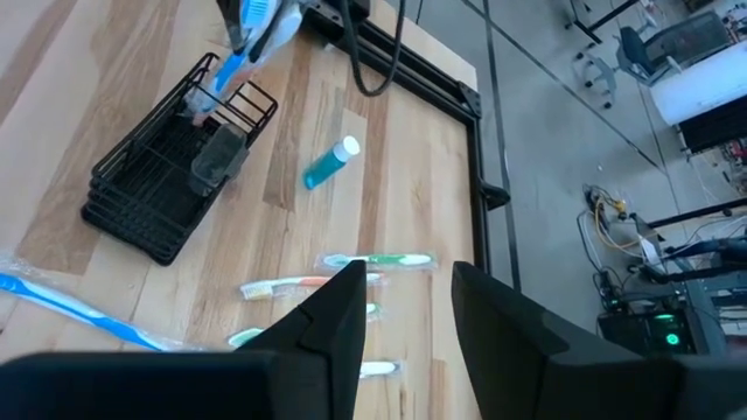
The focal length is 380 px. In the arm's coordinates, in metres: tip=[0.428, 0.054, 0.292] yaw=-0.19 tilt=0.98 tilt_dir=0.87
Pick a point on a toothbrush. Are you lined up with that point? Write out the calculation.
Toothbrush: pixel (258, 289)
Spot straight below the gripper: (178, 355)
Offset right in the picture ≈ 0.060 m
Offset up in the picture ≈ 0.064 m
Picture right, in the arm's axes = (cos(yaw), sin(yaw)) = (cos(-0.19), sin(-0.19)) = (0.982, -0.189)
Picture up, in the arm's axes = (-sin(yaw), cos(yaw)) = (0.189, 0.982)
Move = offset right × picture right + offset up × picture up = 0.060 × (0.982, -0.189) + 0.064 × (0.189, 0.982) = (0.071, 0.052) m
New position = tip + move = (0.428, 0.054) + (0.071, 0.052) = (0.499, 0.106) m
Distance to move = √(0.071² + 0.052²) = 0.088 m
Lined up (within 0.02 m)? 0.088 ≥ 0.02, so no
